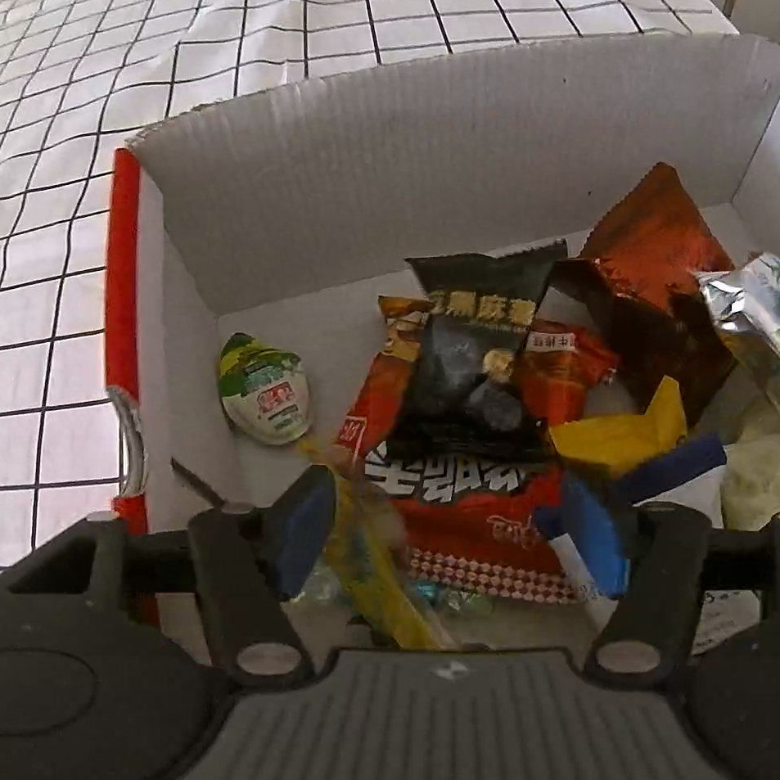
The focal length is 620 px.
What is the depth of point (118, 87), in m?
0.352
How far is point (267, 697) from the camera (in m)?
0.052
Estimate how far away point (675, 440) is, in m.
0.201
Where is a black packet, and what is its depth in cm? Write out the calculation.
Pixel: (463, 405)
Endpoints: (467, 454), (485, 255)
Size in the image = sqrt((485 - 467)^2 + (454 - 255)^2) = 200 px
Real size ≈ 6.7 cm
Distance = focal length * real size / size in the image = 620 * 6.7 / 200 = 20.8 cm
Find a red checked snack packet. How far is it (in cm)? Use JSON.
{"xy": [467, 508], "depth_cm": 19.9}
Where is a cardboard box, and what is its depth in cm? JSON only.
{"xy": [268, 213], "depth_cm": 22.2}
